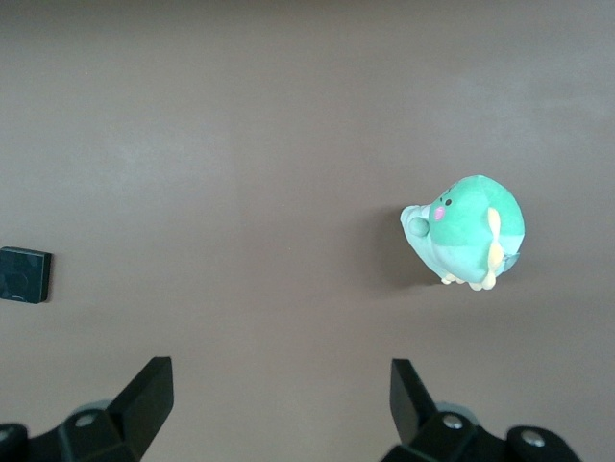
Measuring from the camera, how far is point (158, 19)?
56.8 centimetres

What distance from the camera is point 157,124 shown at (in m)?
0.583

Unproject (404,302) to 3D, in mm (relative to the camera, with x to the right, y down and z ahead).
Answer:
(151, 112, 596)

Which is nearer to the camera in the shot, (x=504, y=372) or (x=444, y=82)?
(x=444, y=82)

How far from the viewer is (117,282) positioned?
0.608m

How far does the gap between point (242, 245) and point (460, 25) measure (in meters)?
0.474

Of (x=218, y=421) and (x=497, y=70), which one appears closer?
(x=497, y=70)

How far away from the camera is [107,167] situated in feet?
1.939

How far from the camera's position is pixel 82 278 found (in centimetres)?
60.9

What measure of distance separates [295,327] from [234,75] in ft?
1.341

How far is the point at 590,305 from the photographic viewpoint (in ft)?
1.926

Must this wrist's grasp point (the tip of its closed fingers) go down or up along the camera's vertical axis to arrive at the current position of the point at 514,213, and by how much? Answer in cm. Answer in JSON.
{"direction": "up", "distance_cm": 8.1}

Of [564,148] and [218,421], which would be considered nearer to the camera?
[564,148]

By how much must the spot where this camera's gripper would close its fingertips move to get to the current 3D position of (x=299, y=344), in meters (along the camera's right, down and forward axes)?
(-0.006, 0.122, 0.444)

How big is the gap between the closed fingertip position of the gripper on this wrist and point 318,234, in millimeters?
431

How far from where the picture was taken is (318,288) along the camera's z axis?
0.598 meters

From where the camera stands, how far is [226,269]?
600 mm

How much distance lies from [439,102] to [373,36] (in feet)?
0.467

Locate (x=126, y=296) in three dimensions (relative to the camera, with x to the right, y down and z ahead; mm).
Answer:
(-302, 106, 610)

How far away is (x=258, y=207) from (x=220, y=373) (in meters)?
0.284

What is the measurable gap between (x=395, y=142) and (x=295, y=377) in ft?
1.347

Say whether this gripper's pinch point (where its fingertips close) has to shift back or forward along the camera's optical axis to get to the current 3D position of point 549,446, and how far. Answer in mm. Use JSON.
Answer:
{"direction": "back", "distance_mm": 71}

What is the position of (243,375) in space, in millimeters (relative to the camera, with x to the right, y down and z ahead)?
(-110, 238, 616)

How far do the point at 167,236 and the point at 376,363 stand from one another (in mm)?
396

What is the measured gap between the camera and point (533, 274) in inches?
23.06
